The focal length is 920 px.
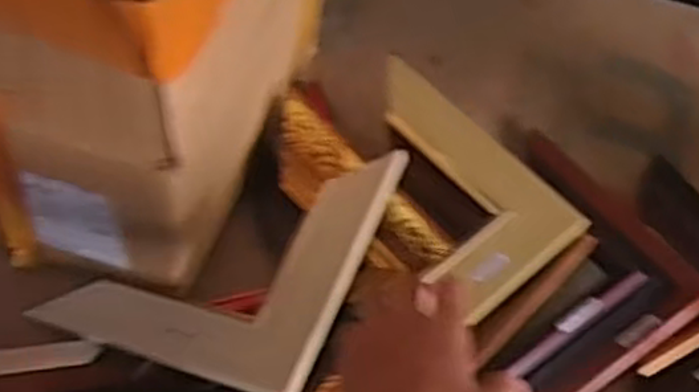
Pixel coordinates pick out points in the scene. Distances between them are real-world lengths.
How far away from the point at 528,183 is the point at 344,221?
0.149 metres

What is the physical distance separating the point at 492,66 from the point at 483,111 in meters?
0.058

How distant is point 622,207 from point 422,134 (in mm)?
185

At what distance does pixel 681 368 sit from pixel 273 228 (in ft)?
1.051

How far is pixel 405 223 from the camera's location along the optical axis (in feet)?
2.185

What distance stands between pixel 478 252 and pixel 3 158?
320 mm

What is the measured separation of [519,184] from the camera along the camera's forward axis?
682 mm

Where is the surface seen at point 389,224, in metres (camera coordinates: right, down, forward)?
(0.029, 0.021, 0.666)

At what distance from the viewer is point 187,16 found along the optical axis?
0.457 meters

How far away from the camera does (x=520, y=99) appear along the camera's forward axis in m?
0.817

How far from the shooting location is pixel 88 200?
0.573 m

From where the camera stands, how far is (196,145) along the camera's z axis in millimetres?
532

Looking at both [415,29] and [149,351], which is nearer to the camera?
[149,351]

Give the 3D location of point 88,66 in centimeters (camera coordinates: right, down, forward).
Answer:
(-13.5, -6.7, 47.1)

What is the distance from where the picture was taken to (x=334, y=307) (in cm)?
60.4

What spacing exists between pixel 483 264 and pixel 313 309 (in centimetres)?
12.4

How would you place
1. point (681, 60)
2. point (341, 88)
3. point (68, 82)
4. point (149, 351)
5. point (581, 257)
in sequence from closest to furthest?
point (68, 82)
point (149, 351)
point (581, 257)
point (341, 88)
point (681, 60)

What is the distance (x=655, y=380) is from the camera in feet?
2.156

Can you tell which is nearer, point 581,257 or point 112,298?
point 112,298

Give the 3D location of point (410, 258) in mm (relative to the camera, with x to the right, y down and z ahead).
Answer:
(44, 46, 664)

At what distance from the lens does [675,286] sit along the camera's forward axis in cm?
69.0

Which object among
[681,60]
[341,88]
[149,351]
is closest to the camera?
[149,351]
